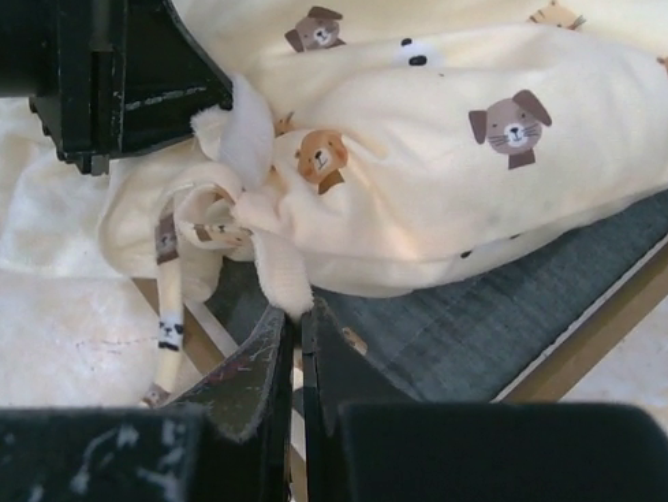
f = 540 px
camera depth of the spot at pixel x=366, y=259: 0.203 m
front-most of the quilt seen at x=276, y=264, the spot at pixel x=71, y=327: the quilt seen at x=276, y=264
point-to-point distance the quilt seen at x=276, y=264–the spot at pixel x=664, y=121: 0.178 m
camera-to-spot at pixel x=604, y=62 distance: 0.216 m
